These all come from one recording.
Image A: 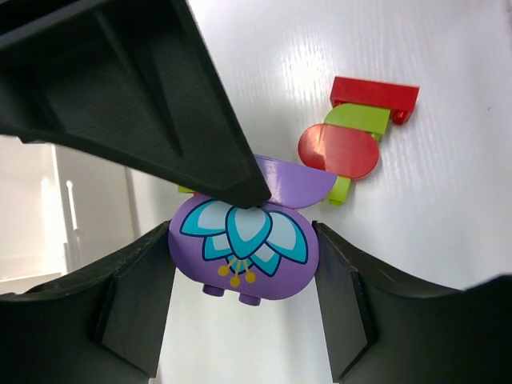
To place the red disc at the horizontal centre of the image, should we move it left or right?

Left

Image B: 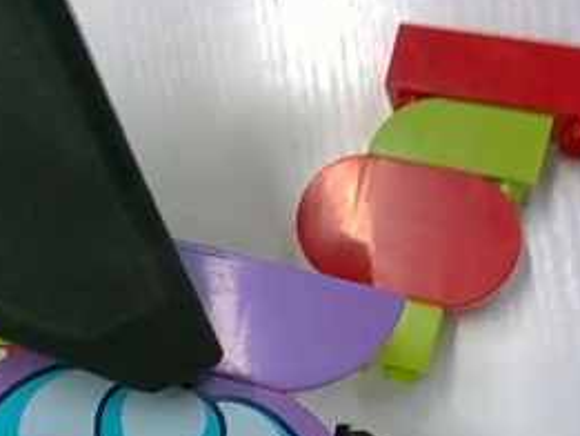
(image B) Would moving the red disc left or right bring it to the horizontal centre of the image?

Left

